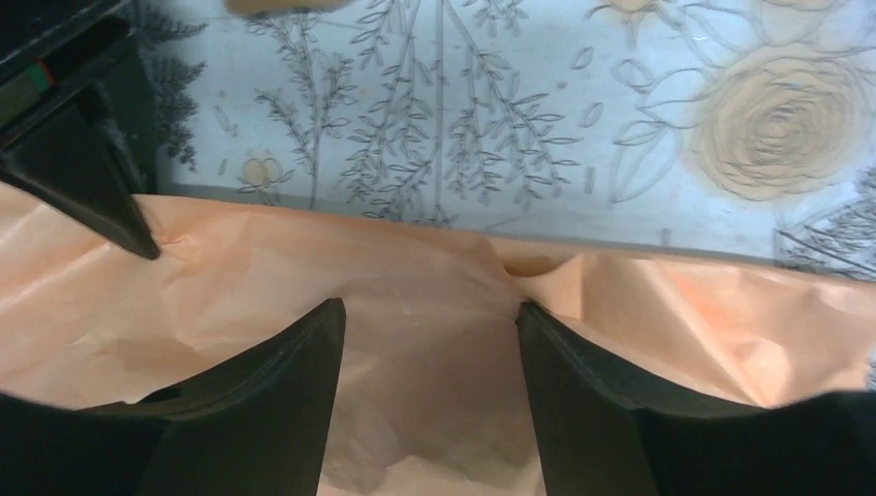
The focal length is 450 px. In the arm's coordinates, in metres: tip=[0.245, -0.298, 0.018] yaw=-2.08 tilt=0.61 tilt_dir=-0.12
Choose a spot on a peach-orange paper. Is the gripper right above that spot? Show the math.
Peach-orange paper: pixel (120, 322)
Where the gripper would land: (437, 303)
Offset right in the picture: about -0.137 m
Offset up in the picture: about -0.023 m
Picture right, in the arm's axes = (cos(yaw), sin(yaw)) = (cos(-2.08), sin(-2.08)) = (-0.487, -0.873)
Picture up, in the arm's axes = (-sin(yaw), cos(yaw)) = (0.873, -0.487)
Move = offset right * picture right + offset up * picture up = -0.137 * (-0.487, -0.873) + (-0.023) * (0.873, -0.487) = (0.047, 0.131) m
New position = tip + move = (0.245, -0.298) + (0.047, 0.131) = (0.292, -0.167) m
Length of the move = sqrt(0.047^2 + 0.131^2) = 0.139 m
Lined up (within 0.02 m)? 0.139 >= 0.02, so no
